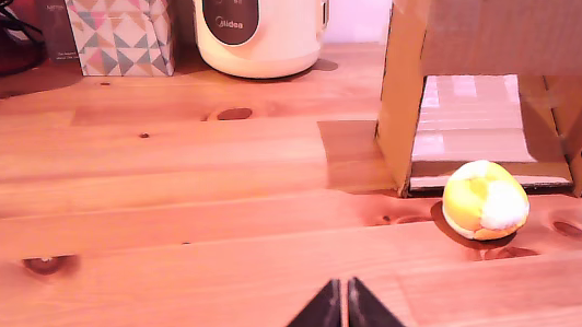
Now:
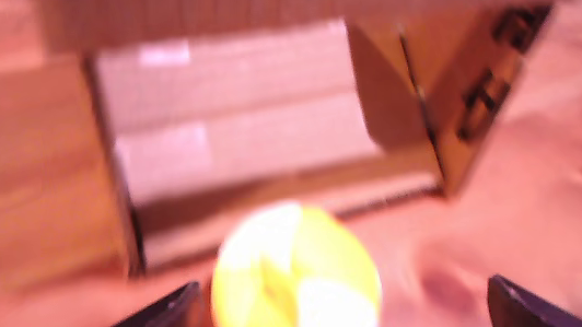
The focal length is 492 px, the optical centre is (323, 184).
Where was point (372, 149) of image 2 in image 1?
[530, 159]
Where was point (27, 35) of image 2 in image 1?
[343, 105]
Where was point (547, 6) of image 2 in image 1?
out of view
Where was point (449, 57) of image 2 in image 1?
[578, 113]
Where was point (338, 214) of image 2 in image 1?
hidden
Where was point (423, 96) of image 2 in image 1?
[563, 138]
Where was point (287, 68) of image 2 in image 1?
[485, 117]
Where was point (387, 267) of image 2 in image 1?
[534, 215]
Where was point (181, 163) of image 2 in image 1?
[429, 150]
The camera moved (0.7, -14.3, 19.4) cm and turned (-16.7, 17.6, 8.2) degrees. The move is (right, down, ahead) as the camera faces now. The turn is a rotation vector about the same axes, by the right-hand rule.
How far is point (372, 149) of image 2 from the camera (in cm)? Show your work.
Same point in image 1: (530, 159)
Lens distortion: small
Corrected for the turn = (530, 159) rotated by (16.7, -17.6, -8.2) degrees = (359, -3)
Parallax in y = -3 - 149 = -152 px
Pixels from centre = -3 - 184 = -187 px
Depth = (focal length · move down - pixels from centre · move ahead) / parallax = (492 · (-14.3) - (-187) · 19.4) / (-152) = (-7035.6 - (-3627.8)) / (-152) = -3407.8 / (-152) = 22.4 cm
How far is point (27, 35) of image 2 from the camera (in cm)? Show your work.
Same point in image 1: (343, 105)
Lens distortion: small
Corrected for the turn = (343, 105) rotated by (16.7, -17.6, -8.2) degrees = (157, -52)
Parallax in x = 157 - 27 = 130 px
Pixels from centre = 157 - 323 = -166 px
Depth = (focal length · move right - pixels from centre · move ahead) / parallax = (492 · 0.7 - (-166) · 19.4) / 130 = (344.4 - (-3220.4)) / 130 = 3564.8 / 130 = 27.4 cm
